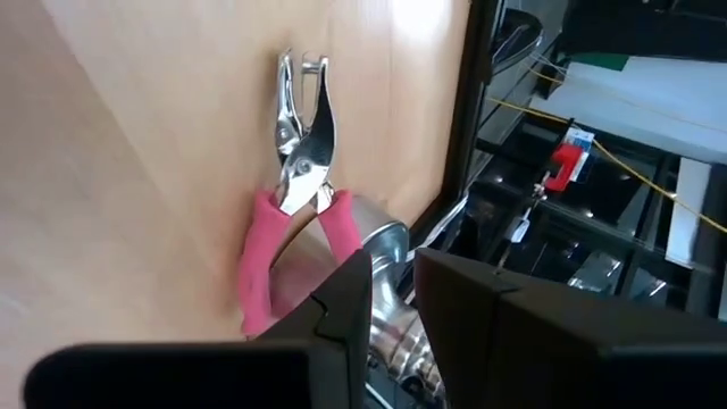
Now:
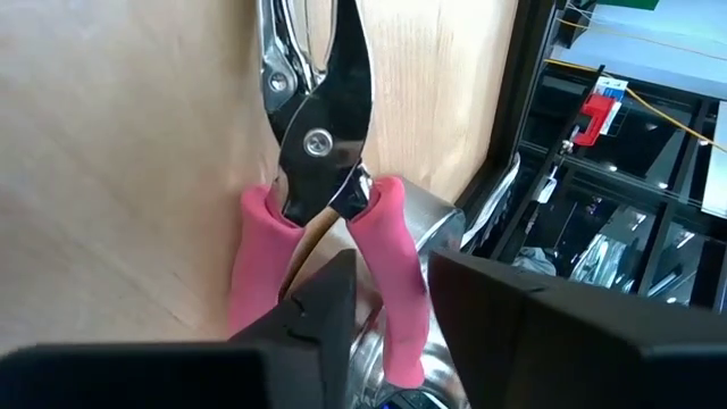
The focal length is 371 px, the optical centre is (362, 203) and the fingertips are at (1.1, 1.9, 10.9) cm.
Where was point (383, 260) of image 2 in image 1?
[338, 243]
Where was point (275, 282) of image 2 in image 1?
[271, 250]
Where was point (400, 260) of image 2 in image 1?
[349, 244]
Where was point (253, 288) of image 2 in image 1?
[257, 252]
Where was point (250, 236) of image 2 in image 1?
[259, 218]
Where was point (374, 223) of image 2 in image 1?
[332, 214]
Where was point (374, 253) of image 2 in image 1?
[333, 237]
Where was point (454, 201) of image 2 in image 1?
[411, 224]
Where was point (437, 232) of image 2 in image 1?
[381, 234]
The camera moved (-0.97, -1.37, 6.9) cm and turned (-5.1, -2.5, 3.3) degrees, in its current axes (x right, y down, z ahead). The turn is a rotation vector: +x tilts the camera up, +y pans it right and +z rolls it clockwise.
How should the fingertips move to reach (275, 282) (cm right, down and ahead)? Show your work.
Same point in image 1: (271, 250)
Lens distortion: small
Corrected for the turn = (271, 250) rotated by (5.1, 2.5, -3.3) degrees = (290, 221)
Disparity in y = 221 − 282 = -61 px
Pixels from centre = 221 − 203 = 18 px
Depth = (focal length × move down − pixels from centre × move ahead) ÷ disparity = (371 × (-1.37) − 18 × 6.9) ÷ (-61) = (-508.27 − 124.2) ÷ (-61) = -632.47 ÷ (-61) = 10.4 cm
Right of the camera = (x − centre x) × depth ÷ focal length = (275 − 362) × 10.4 ÷ 371 = -2.4 cm
Down from the camera = (y − centre y) × depth ÷ focal length = (282 − 203) × 10.4 ÷ 371 = 2.2 cm
From the fingertips = (right, down, depth) − fingertips = (-2.4, 2.2, 10.4) − (1.1, 1.9, 10.9) = (-3.5, 0.3, -0.5) cm
If I closed now, would that point be between the fingertips? maybe
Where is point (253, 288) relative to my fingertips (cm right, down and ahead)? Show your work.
Same point in image 1: (257, 252)
Lens distortion: small
Corrected for the turn = (257, 252) rotated by (5.1, 2.5, -3.3) degrees = (277, 224)
Disparity in y = 224 − 288 = -64 px
Pixels from centre = 224 − 203 = 21 px
Depth = (focal length × move down − pixels from centre × move ahead) ÷ disparity = (371 × (-1.37) − 21 × 6.9) ÷ (-64) = (-508.27 − 144.9) ÷ (-64) = -653.17 ÷ (-64) = 10.2 cm
Right of the camera = (x − centre x) × depth ÷ focal length = (253 − 362) × 10.2 ÷ 371 = -3.0 cm
Down from the camera = (y − centre y) × depth ÷ focal length = (288 − 203) × 10.2 ÷ 371 = 2.3 cm
From the fingertips = (right, down, depth) − fingertips = (-3.0, 2.3, 10.2) − (1.1, 1.9, 10.9) = (-4.1, 0.4, -0.7) cm
If I closed now, would that point be between the fingertips? maybe
